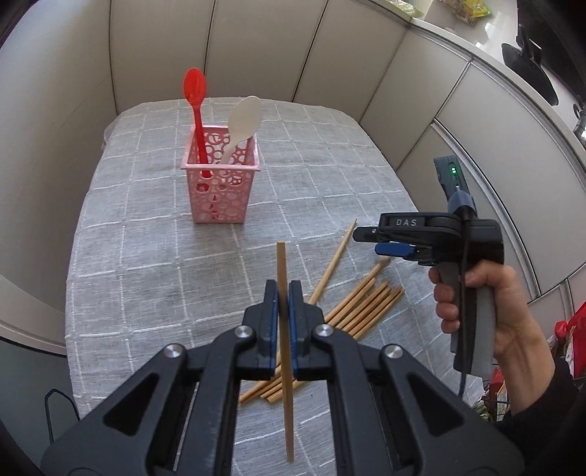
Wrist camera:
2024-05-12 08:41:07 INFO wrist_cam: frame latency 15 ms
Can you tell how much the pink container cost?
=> No, can't tell its price.
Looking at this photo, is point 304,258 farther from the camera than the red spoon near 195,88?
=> yes
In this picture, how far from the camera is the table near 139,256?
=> 20.1 cm
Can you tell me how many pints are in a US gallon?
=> There are 8 US pints in a US gallon.
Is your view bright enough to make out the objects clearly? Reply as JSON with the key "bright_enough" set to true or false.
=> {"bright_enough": true}
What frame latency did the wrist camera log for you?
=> 15 ms
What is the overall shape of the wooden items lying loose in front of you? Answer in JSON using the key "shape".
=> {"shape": "long and thin"}
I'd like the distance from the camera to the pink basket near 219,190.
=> 21.2 cm
